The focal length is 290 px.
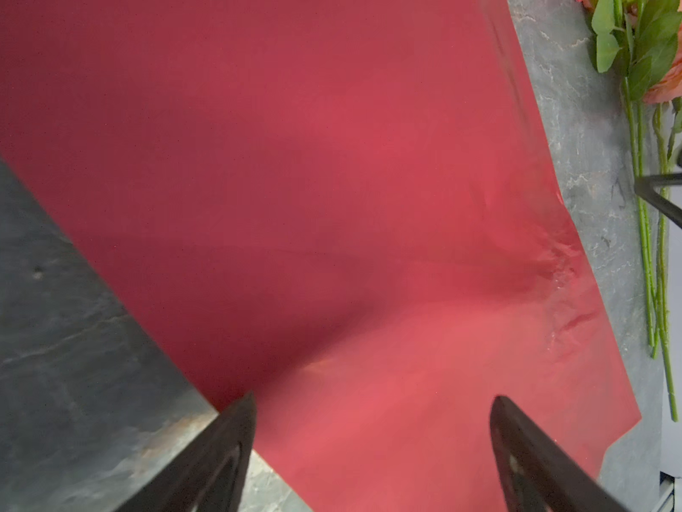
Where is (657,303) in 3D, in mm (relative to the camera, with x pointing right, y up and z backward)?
(439, -61, -361)

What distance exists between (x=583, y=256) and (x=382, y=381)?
0.245 m

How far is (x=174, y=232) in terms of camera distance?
0.358ft

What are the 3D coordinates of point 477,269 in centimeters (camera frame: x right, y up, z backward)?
(8.6, -0.7, -17.3)

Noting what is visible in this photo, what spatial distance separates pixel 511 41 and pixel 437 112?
0.105 meters

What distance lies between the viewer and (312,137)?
0.129 m

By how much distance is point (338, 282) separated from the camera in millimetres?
137

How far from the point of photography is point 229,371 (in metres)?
0.118

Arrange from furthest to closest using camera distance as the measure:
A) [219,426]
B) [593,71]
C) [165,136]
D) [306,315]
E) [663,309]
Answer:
[663,309], [593,71], [306,315], [165,136], [219,426]

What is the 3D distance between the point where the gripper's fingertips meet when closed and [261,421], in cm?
5.1

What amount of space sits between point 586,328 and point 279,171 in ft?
1.037

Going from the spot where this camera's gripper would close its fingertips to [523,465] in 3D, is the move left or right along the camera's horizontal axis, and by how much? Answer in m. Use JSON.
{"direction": "right", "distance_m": 0.040}

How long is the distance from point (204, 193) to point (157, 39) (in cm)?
5.1

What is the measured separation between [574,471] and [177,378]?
122 millimetres

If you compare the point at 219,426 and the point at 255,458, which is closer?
the point at 219,426

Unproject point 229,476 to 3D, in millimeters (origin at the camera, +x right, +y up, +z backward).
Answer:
(-32, -59, -86)

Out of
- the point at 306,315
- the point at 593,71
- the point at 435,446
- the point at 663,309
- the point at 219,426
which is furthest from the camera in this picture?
the point at 663,309

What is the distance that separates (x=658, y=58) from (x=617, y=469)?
436 mm

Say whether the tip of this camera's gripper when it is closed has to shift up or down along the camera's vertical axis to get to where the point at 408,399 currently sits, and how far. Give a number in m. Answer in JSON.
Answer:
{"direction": "down", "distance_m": 0.023}

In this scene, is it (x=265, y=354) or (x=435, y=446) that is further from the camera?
(x=435, y=446)

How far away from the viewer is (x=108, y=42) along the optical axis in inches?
3.89

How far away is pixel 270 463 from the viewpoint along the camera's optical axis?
126mm

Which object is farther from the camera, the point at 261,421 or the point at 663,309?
the point at 663,309

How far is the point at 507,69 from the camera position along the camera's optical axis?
0.641 ft

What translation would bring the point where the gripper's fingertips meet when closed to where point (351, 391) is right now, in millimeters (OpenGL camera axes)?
(-2, -12, -47)

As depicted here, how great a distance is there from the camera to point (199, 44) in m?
0.110

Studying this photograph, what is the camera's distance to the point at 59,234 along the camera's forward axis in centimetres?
9.6
